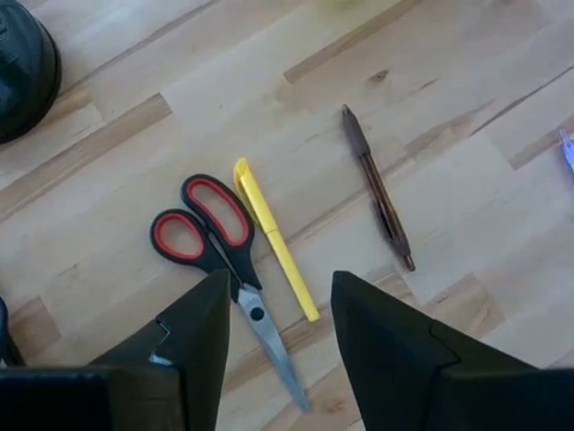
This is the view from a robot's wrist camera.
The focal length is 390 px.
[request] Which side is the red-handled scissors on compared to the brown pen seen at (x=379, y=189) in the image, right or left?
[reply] Left
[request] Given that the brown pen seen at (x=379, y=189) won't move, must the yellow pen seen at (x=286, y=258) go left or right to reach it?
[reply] Right
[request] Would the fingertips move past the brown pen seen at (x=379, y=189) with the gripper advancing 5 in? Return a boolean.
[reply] False
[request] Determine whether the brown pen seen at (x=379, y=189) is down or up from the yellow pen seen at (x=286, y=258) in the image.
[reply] Up
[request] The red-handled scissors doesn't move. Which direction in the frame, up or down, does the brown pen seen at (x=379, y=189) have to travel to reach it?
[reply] Down
